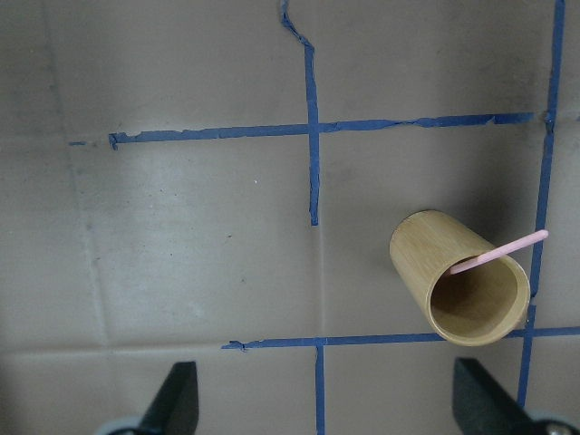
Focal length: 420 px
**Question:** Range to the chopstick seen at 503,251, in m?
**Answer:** Depth: 0.310 m.

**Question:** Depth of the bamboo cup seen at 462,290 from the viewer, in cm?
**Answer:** Looks like 41.0 cm.

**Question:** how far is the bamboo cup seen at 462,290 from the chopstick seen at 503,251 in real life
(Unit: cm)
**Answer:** That's roughly 11.1 cm.

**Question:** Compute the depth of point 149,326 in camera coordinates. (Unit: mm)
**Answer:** Approximately 477 mm.

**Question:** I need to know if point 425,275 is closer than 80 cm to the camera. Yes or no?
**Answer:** yes

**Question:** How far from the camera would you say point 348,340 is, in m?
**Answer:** About 0.480 m.

